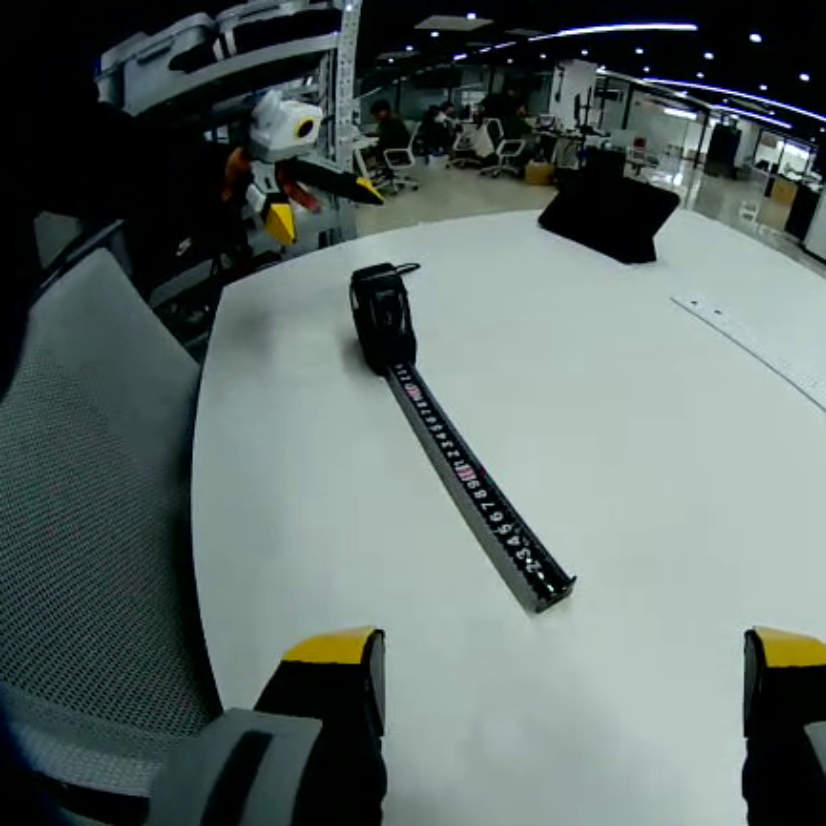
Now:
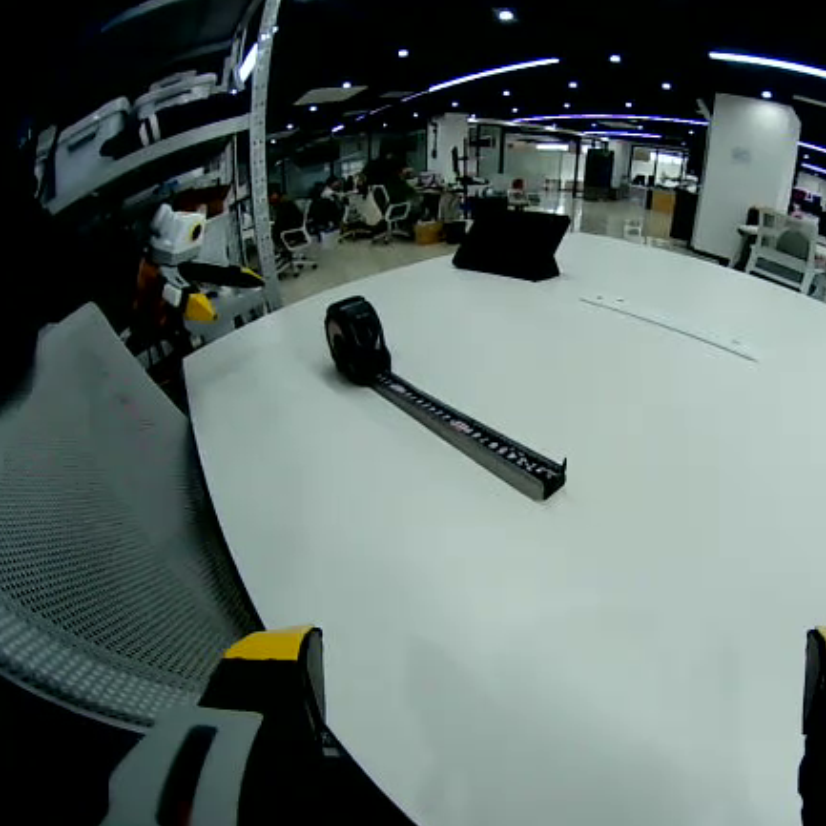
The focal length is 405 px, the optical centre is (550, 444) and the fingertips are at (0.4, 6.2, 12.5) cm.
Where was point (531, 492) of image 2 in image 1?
[524, 600]
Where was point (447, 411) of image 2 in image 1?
[458, 444]
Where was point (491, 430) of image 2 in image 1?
[499, 491]
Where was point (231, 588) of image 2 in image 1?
[189, 629]
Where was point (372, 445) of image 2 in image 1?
[364, 468]
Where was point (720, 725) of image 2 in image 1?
out of view
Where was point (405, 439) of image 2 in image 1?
[405, 469]
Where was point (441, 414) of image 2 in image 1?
[449, 448]
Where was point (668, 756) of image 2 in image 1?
out of view
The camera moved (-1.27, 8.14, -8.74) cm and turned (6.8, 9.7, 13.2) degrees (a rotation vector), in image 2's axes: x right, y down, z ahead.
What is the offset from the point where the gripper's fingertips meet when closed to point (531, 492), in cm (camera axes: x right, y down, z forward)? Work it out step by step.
Same point in image 1: (524, 600)
Lens distortion: small
Without the rotation = (524, 600) rotated by (-6.8, -9.7, -13.2) degrees = (496, 672)
Parallax in y = 672 − 492 = 180 px
Pixels from centre = 672 − 444 = 228 px
Depth = (focal length × move down − pixels from centre × move ahead) / parallax = (405 × 8.14 − 228 × (-8.74)) / 180 = (3296.7 − (-1992.72)) / 180 = 5289.42 / 180 = 29.4 cm
Right of the camera = (x − centre x) × depth / focal length = (531 − 550) × 29.4 / 405 = -1.4 cm
Down from the camera = (y − centre y) × depth / focal length = (492 − 444) × 29.4 / 405 = 3.5 cm
Offset = (right, down, depth) − fingertips = (-1.4, 3.5, 29.4) − (0.4, 6.2, 12.5) = (-1.8, -2.7, 16.9) cm
Between the fingers? no
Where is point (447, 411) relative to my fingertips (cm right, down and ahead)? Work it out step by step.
Same point in image 1: (458, 444)
Lens distortion: small
Without the rotation = (458, 444) rotated by (-6.8, -9.7, -13.2) degrees = (390, 524)
Parallax in y = 524 − 411 = 113 px
Pixels from centre = 524 − 444 = 80 px
Depth = (focal length × move down − pixels from centre × move ahead) / parallax = (405 × 8.14 − 80 × (-8.74)) / 113 = (3296.7 − (-699.2)) / 113 = 3995.9 / 113 = 35.4 cm
Right of the camera ≈ -9.3 cm
Down from the camera ≈ -3.0 cm
Offset = (right, down, depth) − fingertips = (-9.3, -3.0, 35.4) − (0.4, 6.2, 12.5) = (-9.7, -9.2, 22.9) cm
Between the fingers? no
